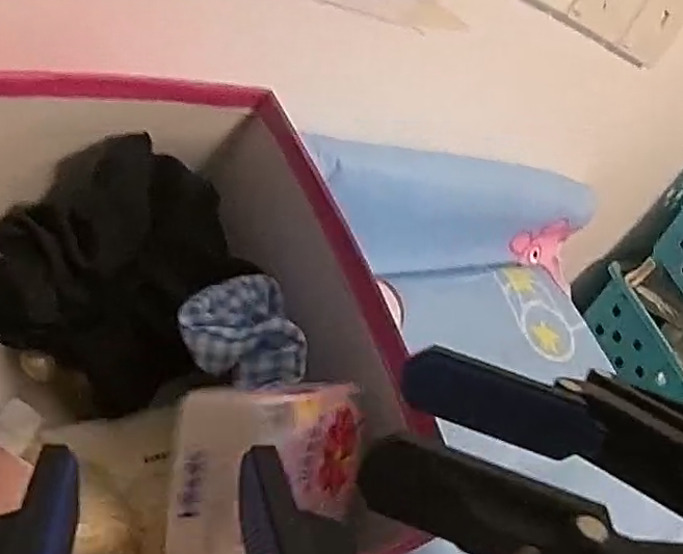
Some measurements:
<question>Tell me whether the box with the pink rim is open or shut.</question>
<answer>The box is open at the top.</answer>
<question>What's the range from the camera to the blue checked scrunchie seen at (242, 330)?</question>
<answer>I'd say 21.0 cm.</answer>
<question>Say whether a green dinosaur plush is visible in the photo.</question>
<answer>No, there isn't one.</answer>
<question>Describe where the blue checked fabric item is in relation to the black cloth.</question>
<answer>The blue checked fabric item is right next to the black cloth, on its right side.</answer>
